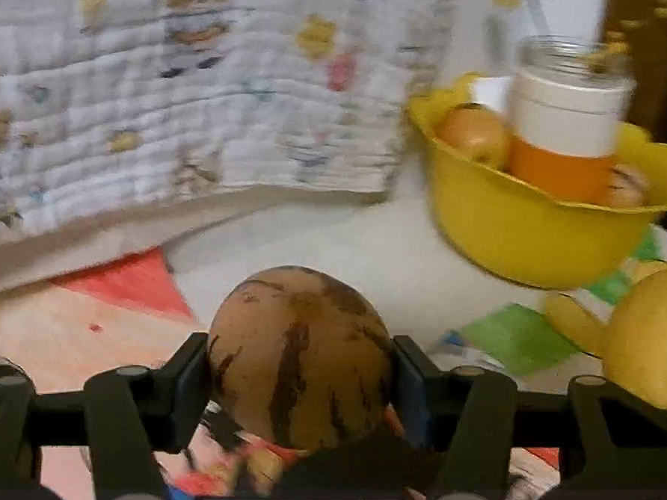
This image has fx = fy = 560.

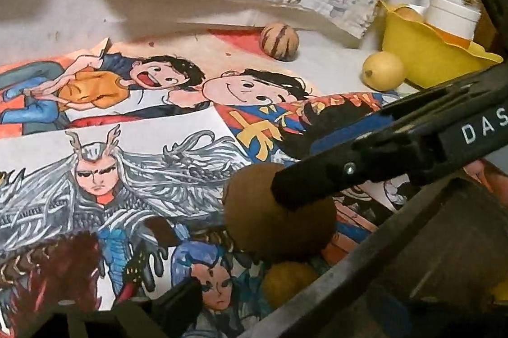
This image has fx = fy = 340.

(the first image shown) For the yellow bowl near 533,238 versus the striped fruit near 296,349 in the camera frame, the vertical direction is up.
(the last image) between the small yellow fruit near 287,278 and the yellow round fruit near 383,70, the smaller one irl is the small yellow fruit.
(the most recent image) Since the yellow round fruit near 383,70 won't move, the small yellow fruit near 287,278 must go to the right in the image to meet it.
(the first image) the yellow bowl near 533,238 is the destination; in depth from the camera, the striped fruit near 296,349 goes farther
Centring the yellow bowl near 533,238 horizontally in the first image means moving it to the left.
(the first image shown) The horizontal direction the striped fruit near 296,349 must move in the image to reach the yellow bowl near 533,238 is right.
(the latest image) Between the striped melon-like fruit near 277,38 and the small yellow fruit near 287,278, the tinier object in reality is the small yellow fruit.
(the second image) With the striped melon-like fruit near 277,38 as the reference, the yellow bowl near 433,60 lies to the right in the picture.
